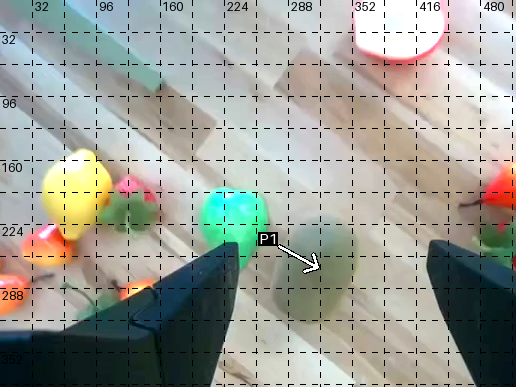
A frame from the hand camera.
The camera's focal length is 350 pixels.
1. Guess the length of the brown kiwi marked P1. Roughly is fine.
75 mm
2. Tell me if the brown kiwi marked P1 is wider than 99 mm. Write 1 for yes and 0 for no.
0
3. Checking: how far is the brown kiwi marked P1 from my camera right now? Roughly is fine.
208 mm
